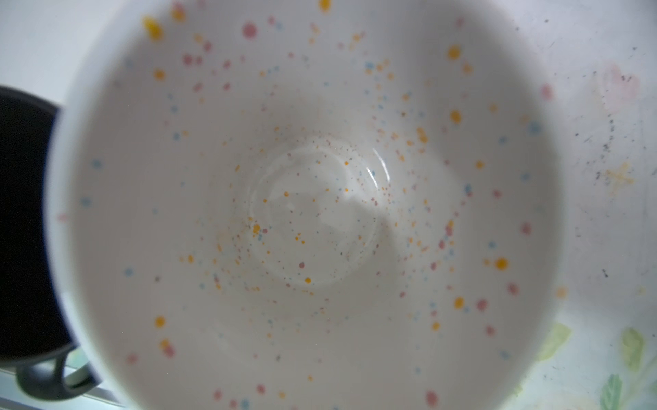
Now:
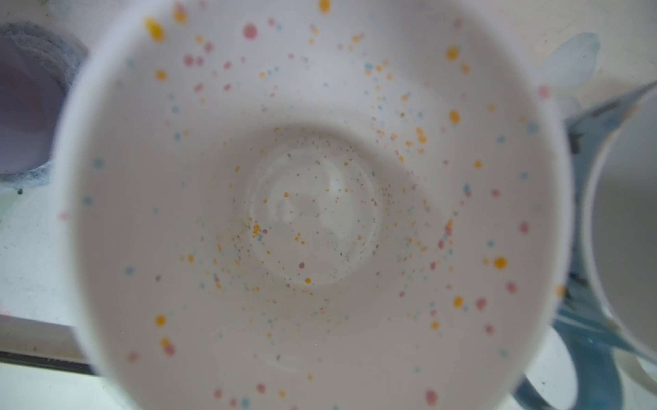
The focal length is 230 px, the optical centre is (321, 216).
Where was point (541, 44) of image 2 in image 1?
out of view
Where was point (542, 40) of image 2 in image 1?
out of view
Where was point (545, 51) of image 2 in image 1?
out of view
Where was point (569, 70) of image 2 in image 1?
out of view
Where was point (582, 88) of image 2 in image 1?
out of view
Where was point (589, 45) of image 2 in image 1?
out of view
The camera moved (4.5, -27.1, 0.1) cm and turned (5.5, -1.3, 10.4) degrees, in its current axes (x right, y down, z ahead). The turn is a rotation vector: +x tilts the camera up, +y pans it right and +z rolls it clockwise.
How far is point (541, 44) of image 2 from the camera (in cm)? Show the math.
Same point in image 1: out of view, so can't triangulate
Estimated depth ≈ 18.2 cm
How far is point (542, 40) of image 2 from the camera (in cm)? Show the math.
Same point in image 1: out of view, so can't triangulate
Estimated depth ≈ 18.2 cm
